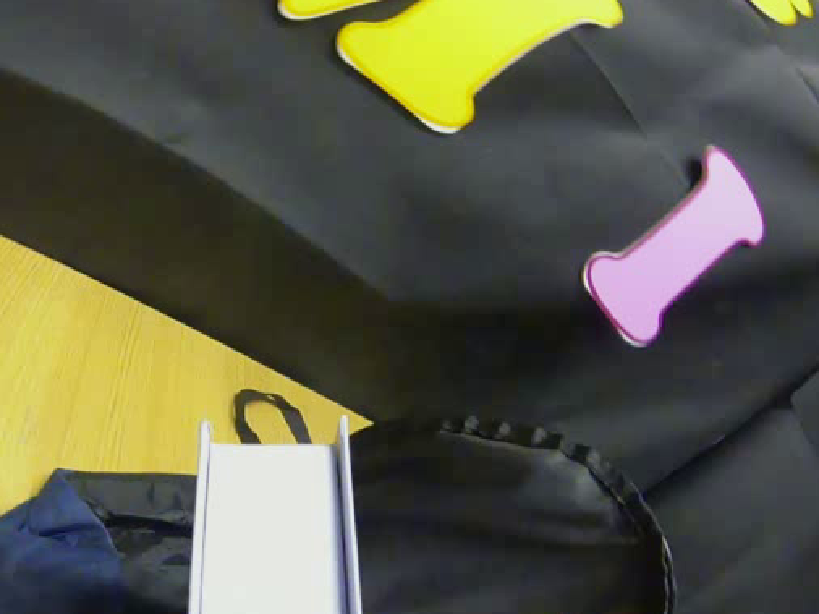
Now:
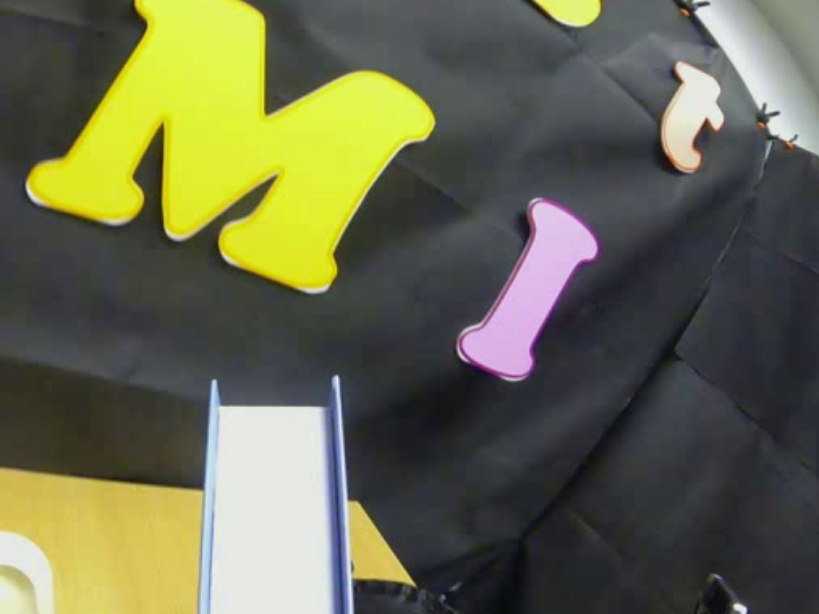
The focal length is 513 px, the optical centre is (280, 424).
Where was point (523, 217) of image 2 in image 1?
[695, 161]
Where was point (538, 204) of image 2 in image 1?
[715, 154]
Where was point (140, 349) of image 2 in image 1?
[196, 128]
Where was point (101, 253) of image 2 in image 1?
[196, 11]
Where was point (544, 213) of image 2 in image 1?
[719, 166]
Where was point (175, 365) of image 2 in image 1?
[236, 150]
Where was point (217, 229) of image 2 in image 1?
[342, 22]
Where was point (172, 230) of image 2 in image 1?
[288, 9]
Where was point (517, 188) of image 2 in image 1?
[694, 130]
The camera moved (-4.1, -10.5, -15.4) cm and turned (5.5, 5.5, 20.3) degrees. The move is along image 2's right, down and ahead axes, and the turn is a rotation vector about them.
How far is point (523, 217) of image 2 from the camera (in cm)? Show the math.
Same point in image 1: (695, 161)
Lens distortion: too large to triangulate
Depth by eye ~ 55.5 cm
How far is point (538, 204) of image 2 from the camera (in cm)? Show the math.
Same point in image 1: (715, 154)
Lens distortion: too large to triangulate
Depth by eye ~ 53.7 cm
